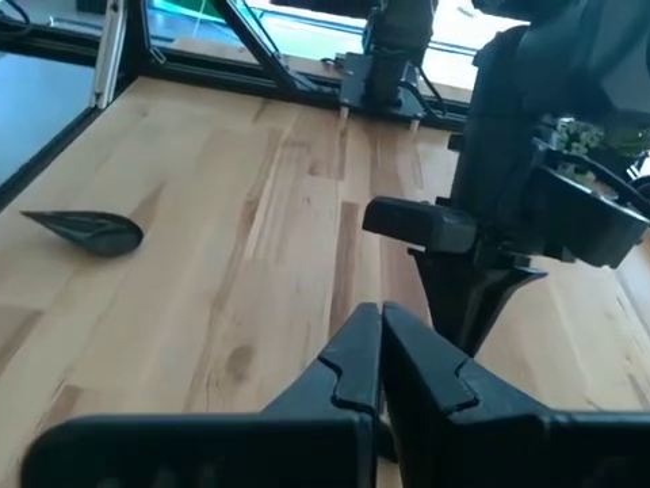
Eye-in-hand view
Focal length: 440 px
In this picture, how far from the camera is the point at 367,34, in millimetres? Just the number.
610

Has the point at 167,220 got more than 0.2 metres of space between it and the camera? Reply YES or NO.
YES

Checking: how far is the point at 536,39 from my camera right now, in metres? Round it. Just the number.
0.21

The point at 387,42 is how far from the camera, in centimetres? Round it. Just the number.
59

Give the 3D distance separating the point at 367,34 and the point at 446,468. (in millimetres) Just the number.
641

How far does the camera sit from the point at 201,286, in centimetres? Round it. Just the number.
38

